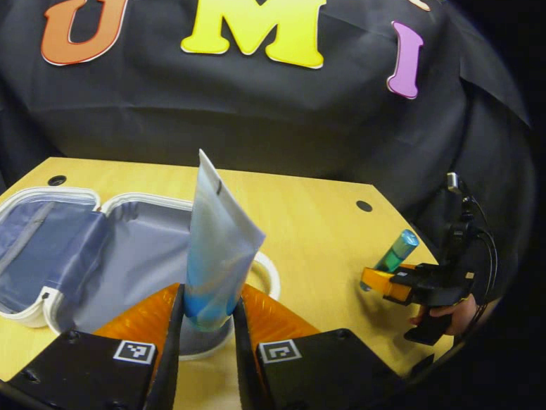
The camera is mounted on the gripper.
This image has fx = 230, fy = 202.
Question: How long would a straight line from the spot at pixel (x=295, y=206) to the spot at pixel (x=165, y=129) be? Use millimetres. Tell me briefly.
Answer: That's roughly 385 millimetres.

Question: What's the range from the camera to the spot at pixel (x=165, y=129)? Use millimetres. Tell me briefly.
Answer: Maybe 479 millimetres.

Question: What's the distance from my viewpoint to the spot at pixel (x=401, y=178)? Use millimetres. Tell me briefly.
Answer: About 744 millimetres from the camera.

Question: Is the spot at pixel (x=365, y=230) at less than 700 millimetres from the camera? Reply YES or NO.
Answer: YES.

